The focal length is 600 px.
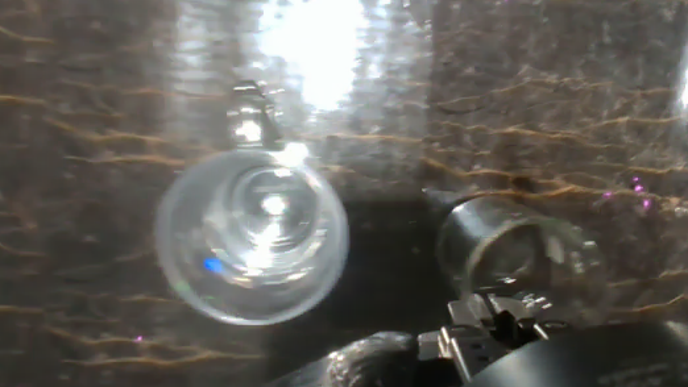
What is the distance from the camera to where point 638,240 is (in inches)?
17.55

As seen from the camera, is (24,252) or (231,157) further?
(24,252)

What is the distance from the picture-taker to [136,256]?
43.8 cm

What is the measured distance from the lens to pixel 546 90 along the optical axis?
1.404 ft

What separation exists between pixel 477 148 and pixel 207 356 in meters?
0.251

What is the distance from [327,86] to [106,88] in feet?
0.495

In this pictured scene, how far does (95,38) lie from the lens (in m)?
0.416

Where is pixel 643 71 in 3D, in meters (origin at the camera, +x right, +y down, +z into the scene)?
(0.221, -0.090, 0.427)

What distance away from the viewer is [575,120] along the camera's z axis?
1.416ft

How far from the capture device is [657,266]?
1.474 ft

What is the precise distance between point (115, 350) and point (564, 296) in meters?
0.336

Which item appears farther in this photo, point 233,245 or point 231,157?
point 233,245

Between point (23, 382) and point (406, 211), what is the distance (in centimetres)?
30.3

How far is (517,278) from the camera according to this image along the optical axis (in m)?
0.448

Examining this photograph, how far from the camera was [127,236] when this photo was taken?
436 millimetres

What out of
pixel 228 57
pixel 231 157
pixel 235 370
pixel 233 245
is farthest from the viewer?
pixel 235 370

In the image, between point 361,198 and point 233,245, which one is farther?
point 361,198

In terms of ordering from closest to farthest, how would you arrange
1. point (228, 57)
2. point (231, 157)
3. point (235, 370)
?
point (231, 157) → point (228, 57) → point (235, 370)

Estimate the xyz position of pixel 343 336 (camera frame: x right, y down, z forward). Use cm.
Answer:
(0.0, 10.7, 45.1)

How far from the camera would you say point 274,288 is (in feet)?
1.174

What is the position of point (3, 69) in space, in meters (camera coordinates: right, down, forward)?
(-0.229, -0.084, 0.418)

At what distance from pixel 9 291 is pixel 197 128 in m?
0.175

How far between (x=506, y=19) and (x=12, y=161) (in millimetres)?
359
